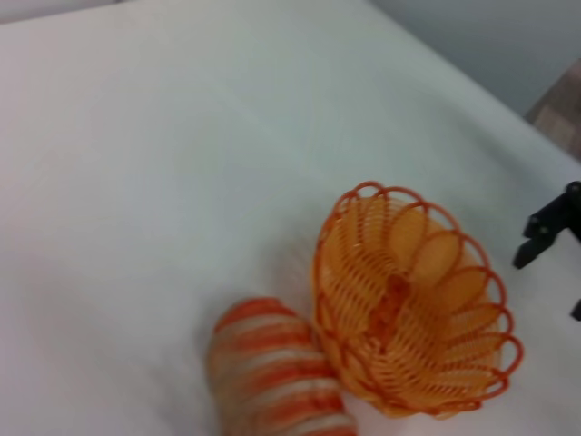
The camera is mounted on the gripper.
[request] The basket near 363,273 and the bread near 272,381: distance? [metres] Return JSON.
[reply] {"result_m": 0.126}
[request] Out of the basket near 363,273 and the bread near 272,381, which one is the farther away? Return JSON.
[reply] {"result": "basket"}
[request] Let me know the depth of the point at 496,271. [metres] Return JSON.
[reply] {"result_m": 0.462}
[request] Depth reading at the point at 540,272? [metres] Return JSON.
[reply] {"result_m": 0.494}
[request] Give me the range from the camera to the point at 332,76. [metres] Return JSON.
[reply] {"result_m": 0.564}
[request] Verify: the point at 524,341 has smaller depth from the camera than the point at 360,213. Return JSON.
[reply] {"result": false}
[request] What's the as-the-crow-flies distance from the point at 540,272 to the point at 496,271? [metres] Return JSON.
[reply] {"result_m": 0.060}
